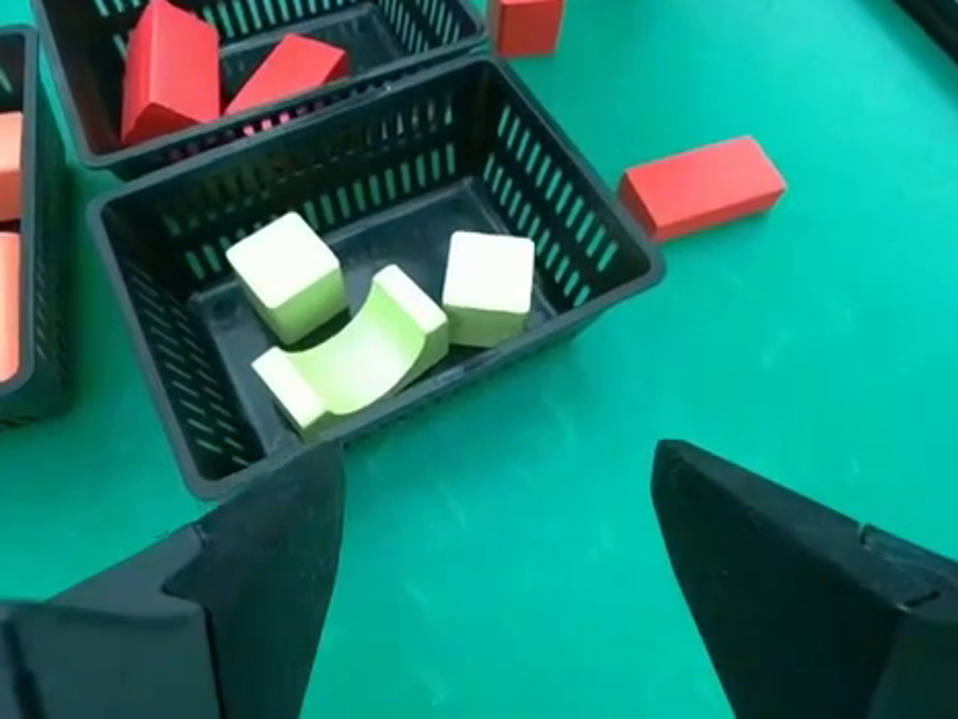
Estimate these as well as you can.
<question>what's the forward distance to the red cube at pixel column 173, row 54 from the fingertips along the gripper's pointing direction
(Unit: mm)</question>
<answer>Approximately 187 millimeters.</answer>
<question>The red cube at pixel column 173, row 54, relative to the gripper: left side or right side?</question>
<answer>Left.</answer>
